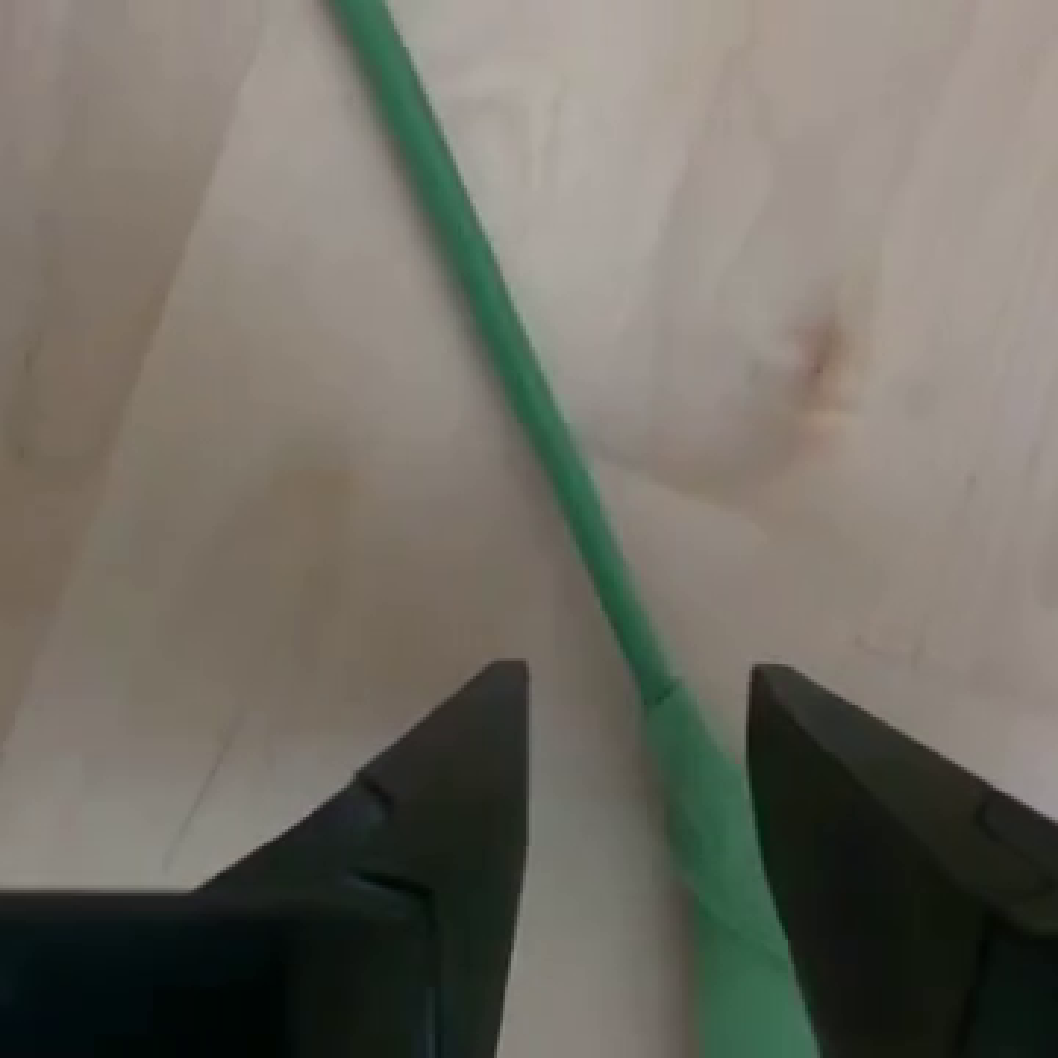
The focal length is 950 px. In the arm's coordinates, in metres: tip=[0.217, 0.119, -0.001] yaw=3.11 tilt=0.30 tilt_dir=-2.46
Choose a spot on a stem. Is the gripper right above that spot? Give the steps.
Stem: pixel (583, 530)
Going straight down, the gripper lands at: (616, 661)
Gap right in the picture: about -0.006 m
Gap up in the picture: about 0.017 m
Picture right, in the arm's axes = (cos(yaw), sin(yaw)) = (cos(3.11), sin(3.11)) = (-1.000, 0.032)
Picture up, in the arm's axes = (-sin(yaw), cos(yaw)) = (-0.032, -1.000)
Move = gap right * picture right + gap up * picture up = -0.006 * (-1.000, 0.032) + 0.017 * (-0.032, -1.000) = (0.005, -0.017) m
New position = tip + move = (0.217, 0.119) + (0.005, -0.017) = (0.222, 0.102) m
Length of the move = sqrt(0.005^2 + (-0.017)^2) = 0.018 m
Lined up (within 0.02 m)? 0.018 < 0.02, so yes
